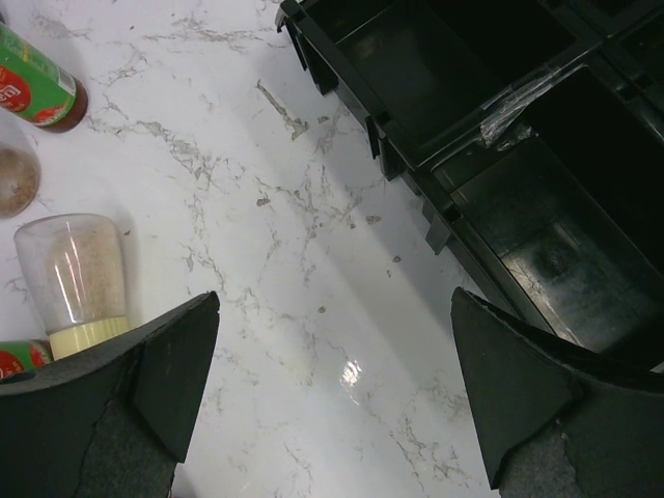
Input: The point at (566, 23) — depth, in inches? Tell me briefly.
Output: Seen from the camera, the point at (566, 23) lies at a depth of 8.4in.
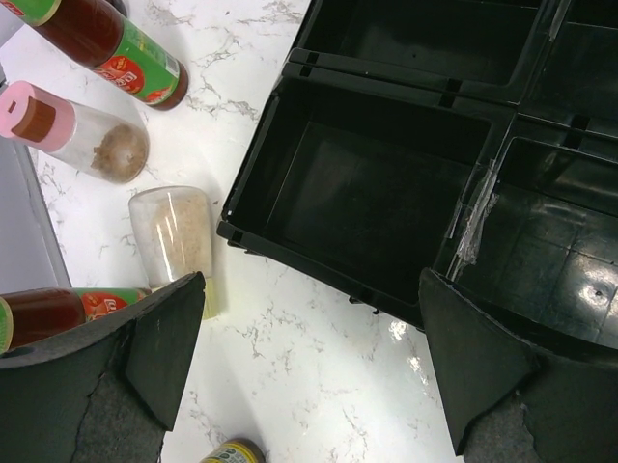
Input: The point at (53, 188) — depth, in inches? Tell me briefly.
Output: Seen from the camera, the point at (53, 188) lies at a depth of 16.4in.
